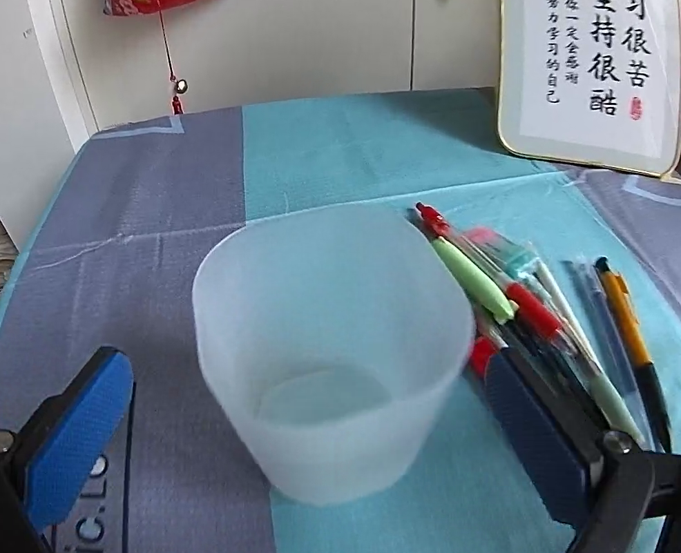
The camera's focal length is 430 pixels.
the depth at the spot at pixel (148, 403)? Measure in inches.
7.1
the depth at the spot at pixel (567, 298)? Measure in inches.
8.7
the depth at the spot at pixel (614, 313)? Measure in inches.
8.2
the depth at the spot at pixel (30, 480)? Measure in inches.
2.2
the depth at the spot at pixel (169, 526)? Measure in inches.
5.6
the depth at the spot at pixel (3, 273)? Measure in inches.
30.8
